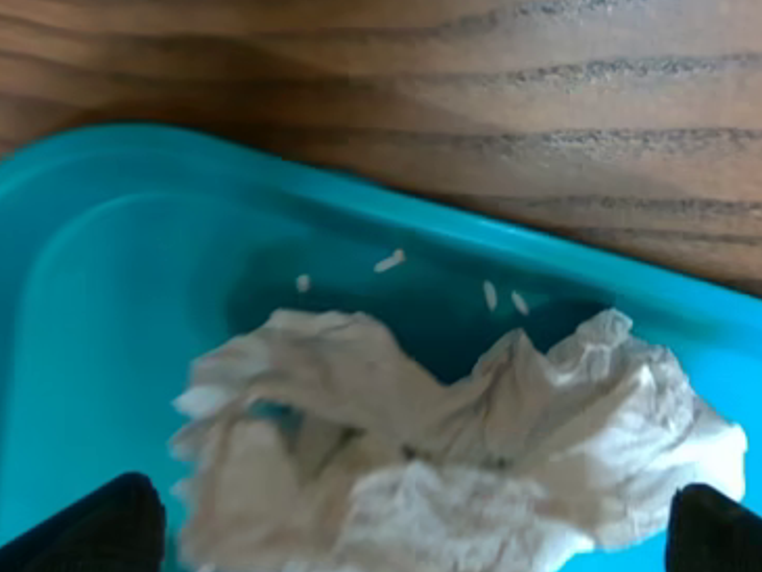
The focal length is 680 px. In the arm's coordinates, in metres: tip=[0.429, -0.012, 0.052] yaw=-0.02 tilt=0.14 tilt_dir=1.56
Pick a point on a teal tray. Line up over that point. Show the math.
Teal tray: pixel (126, 247)
Going straight down, the gripper lands at: (412, 462)
Gap right in the picture: about -0.058 m
Gap up in the picture: about 0.022 m
Picture right, in the arm's axes = (cos(yaw), sin(yaw)) = (cos(-0.02), sin(-0.02)) = (1.000, -0.020)
Picture up, in the arm's axes = (-sin(yaw), cos(yaw)) = (0.020, 1.000)
Move = gap right * picture right + gap up * picture up = -0.058 * (1.000, -0.020) + 0.022 * (0.020, 1.000) = (-0.058, 0.023) m
Target = tip + move = (0.429, -0.012) + (-0.058, 0.023) = (0.371, 0.011) m
Length of the move = sqrt((-0.058)^2 + 0.023^2) = 0.062 m
Already lined up (within 0.02 m)? 0.062 >= 0.02, so no
